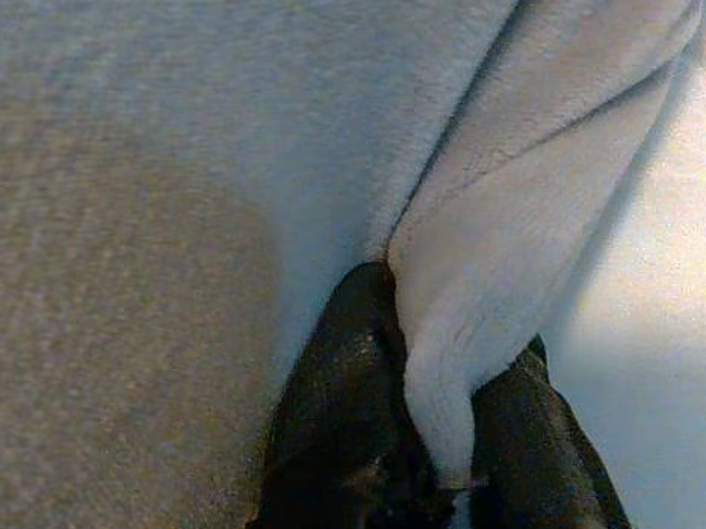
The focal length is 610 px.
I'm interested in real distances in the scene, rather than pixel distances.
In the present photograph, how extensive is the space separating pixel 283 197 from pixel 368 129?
1.4 centimetres

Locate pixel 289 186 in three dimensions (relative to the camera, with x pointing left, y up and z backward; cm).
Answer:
(0.7, 0.8, -6.7)

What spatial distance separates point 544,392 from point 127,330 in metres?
0.04

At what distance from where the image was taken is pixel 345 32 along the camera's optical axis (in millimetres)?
63

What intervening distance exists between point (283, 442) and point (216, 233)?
22mm

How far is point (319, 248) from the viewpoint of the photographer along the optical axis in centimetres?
7.5

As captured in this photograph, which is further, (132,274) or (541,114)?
(541,114)

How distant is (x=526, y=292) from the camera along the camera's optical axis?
7.1 centimetres

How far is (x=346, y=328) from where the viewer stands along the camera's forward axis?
0.226ft

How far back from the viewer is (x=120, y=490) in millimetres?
62

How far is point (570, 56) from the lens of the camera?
0.263 ft

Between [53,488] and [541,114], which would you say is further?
[541,114]

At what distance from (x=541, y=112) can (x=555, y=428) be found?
0.04m

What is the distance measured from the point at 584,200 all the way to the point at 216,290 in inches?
1.91

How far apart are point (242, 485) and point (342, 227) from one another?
0.03 m

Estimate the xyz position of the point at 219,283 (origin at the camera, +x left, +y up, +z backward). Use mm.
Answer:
(14, -2, -63)

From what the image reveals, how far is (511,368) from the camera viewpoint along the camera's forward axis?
0.07m

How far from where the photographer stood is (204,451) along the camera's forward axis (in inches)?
2.65

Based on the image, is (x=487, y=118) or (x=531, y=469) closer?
(x=531, y=469)

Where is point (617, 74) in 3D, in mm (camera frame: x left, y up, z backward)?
(-36, 26, -82)

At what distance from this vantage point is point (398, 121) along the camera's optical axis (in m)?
0.07
